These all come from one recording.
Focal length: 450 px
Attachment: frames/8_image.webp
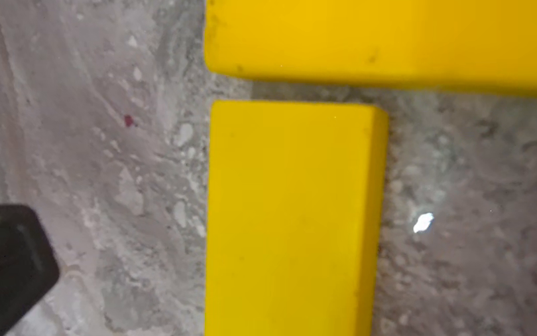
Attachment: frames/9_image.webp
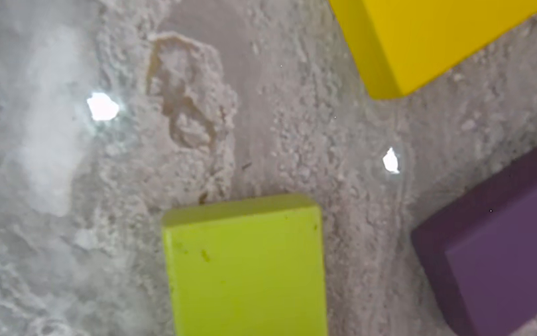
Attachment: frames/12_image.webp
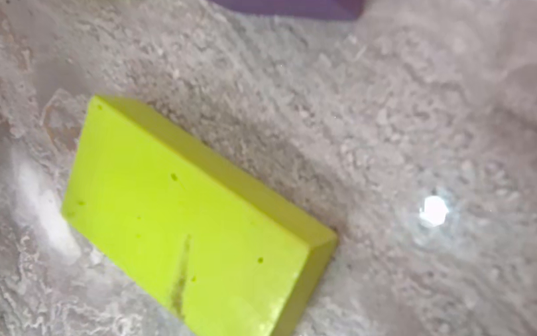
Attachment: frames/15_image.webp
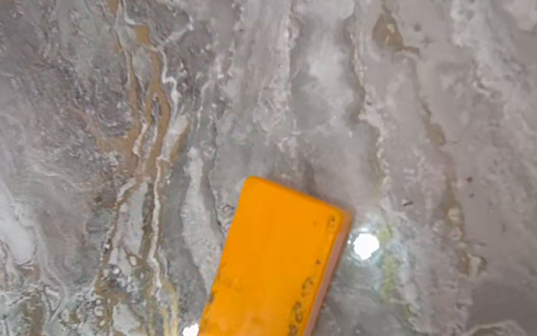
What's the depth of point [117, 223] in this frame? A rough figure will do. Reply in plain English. Point [117, 223] lies at roughly 149 mm from the camera.
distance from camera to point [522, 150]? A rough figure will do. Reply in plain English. The range from the camera to point [522, 150] is 112 mm.
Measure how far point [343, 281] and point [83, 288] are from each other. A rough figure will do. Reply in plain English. The real-world distance between point [343, 281] and point [83, 288] is approximately 89 mm.
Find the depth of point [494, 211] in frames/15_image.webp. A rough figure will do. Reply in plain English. Looking through the camera, point [494, 211] in frames/15_image.webp is about 113 mm away.
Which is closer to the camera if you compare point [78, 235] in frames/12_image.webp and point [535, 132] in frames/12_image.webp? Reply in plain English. Depth-wise, of point [78, 235] in frames/12_image.webp and point [535, 132] in frames/12_image.webp, the nearer is point [535, 132] in frames/12_image.webp.
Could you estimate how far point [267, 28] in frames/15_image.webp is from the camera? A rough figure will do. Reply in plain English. The camera sees point [267, 28] in frames/15_image.webp at a depth of 137 mm.
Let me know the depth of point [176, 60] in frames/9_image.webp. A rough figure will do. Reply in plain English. The distance between the camera and point [176, 60] in frames/9_image.webp comes out to 93 mm.
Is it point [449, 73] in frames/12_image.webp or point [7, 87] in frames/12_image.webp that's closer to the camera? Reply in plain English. In the comparison between point [449, 73] in frames/12_image.webp and point [7, 87] in frames/12_image.webp, the closer to the camera is point [449, 73] in frames/12_image.webp.
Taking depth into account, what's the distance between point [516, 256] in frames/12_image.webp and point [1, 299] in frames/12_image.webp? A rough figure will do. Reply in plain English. From point [516, 256] in frames/12_image.webp to point [1, 299] in frames/12_image.webp it is 155 mm.
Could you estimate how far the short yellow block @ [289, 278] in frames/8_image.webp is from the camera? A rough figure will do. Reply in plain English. From the look of it, the short yellow block @ [289, 278] in frames/8_image.webp is 77 mm from the camera.
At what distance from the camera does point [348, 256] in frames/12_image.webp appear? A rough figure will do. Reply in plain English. Relative to the camera, point [348, 256] in frames/12_image.webp sits at a depth of 89 mm.
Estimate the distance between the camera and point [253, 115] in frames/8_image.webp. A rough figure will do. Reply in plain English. The depth of point [253, 115] in frames/8_image.webp is 79 mm.
